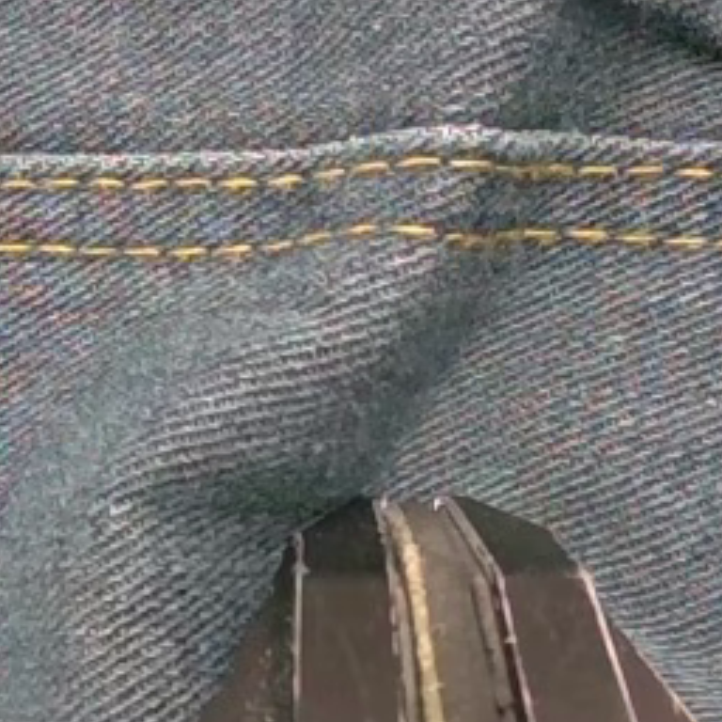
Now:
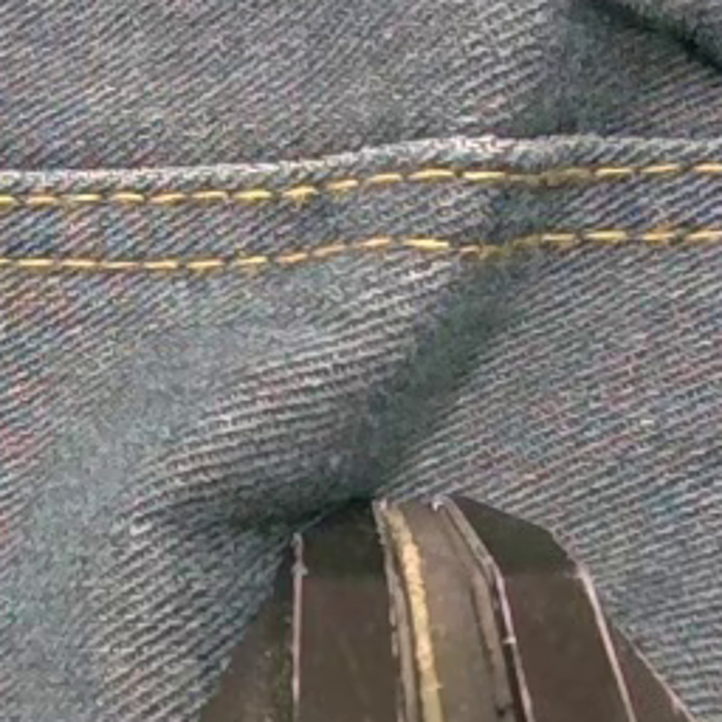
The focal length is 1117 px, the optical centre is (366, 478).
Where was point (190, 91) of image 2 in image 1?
[172, 77]
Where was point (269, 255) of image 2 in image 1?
[254, 243]
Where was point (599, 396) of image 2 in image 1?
[578, 395]
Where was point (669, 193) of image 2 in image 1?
[652, 195]
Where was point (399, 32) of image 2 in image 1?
[388, 23]
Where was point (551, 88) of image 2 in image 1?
[536, 82]
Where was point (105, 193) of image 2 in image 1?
[84, 178]
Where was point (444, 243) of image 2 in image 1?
[429, 229]
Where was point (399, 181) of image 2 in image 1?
[385, 170]
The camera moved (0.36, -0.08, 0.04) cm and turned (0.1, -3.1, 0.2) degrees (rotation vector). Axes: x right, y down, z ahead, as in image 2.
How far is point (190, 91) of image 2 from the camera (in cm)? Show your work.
In image 1: (172, 77)
Lens distortion: small
Corrected for the turn = (172, 77) rotated by (-0.1, 3.1, -0.2) degrees = (232, 83)
Shift in x = 232 - 190 = 42 px
Pixels from centre = 232 - 366 = -134 px
Depth = (focal length * move right - pixels from centre * move ahead) / shift = (1117 * 0.36 - (-134) * 0.04) / 42 = (402.12 - (-5.36)) / 42 = 407.48 / 42 = 9.7 cm
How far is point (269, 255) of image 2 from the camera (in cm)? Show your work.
In image 1: (254, 243)
Lens distortion: small
Corrected for the turn = (254, 243) rotated by (-0.1, 3.1, -0.2) degrees = (314, 246)
Shift in x = 314 - 269 = 45 px
Pixels from centre = 314 - 366 = -52 px
Depth = (focal length * move right - pixels from centre * move ahead) / shift = (1117 * 0.36 - (-52) * 0.04) / 45 = (402.12 - (-2.08)) / 45 = 404.2 / 45 = 9.0 cm
